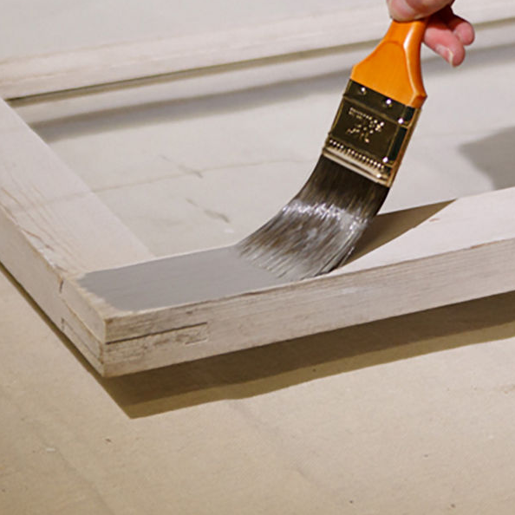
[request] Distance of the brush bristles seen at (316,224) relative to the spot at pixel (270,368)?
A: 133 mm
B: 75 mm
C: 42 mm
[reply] B
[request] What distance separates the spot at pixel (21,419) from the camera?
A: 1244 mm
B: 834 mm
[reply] B
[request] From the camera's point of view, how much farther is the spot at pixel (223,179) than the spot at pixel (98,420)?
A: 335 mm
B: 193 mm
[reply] B
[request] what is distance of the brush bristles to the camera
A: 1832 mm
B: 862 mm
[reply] B
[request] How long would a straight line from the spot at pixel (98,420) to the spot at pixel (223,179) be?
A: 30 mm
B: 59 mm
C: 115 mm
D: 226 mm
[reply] D
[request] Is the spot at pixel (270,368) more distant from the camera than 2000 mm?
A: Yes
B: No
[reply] B
